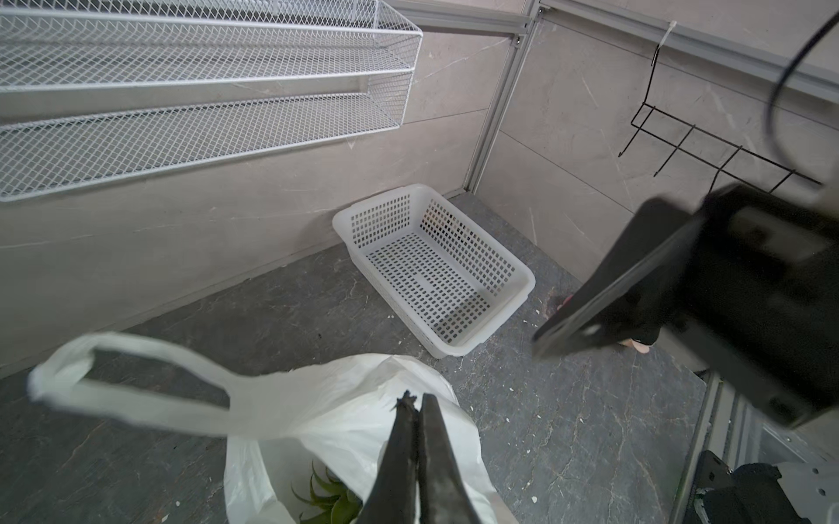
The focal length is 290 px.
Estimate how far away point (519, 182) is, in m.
0.86
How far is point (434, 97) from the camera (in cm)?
67.1
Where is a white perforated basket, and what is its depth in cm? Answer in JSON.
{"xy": [450, 279], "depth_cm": 66.3}
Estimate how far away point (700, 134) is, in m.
0.55
